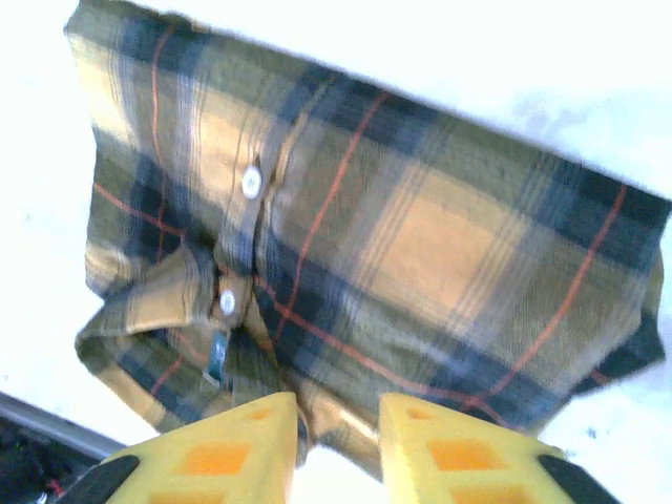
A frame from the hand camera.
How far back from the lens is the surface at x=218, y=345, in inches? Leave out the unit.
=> 9.6
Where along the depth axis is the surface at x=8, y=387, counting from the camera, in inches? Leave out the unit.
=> 16.8
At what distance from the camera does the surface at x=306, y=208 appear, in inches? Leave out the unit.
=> 7.1
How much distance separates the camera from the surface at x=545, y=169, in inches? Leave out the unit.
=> 6.2
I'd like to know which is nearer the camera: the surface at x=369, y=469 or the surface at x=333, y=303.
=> surface at x=333, y=303
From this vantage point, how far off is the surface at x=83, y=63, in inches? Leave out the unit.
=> 8.9
